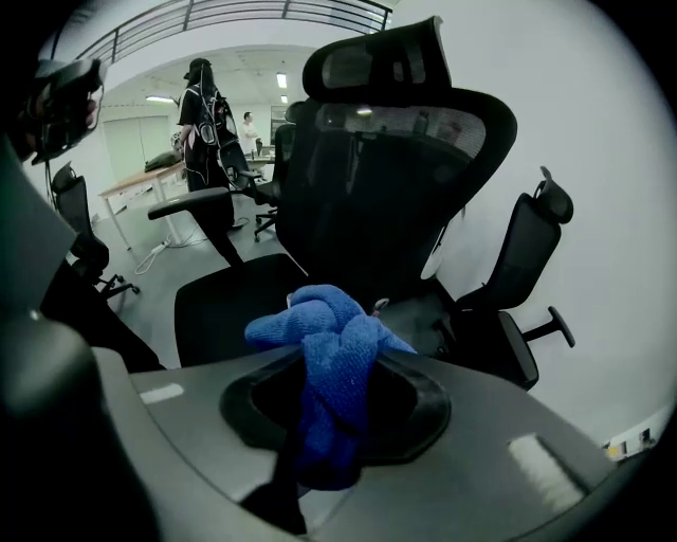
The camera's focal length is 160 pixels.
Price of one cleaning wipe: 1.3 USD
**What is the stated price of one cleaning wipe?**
1.3 USD

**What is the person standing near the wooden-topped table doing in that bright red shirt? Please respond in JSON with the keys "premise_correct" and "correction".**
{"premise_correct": false, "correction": "The person standing near the table is wearing dark clothing, not a bright red shirt."}

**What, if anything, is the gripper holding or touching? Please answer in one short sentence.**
The gripper appears to be holding a blue cloth.

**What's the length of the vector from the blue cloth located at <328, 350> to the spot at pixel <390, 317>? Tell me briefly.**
Somewhere around 1135 millimetres.

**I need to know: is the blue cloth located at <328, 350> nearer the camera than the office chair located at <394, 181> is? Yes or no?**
yes

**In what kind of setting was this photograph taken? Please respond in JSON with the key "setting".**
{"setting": "an indoor office or workspace with white walls"}

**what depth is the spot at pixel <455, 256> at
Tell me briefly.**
Maybe 1102 millimetres.

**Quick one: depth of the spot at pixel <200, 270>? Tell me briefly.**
Roughly 1142 millimetres.

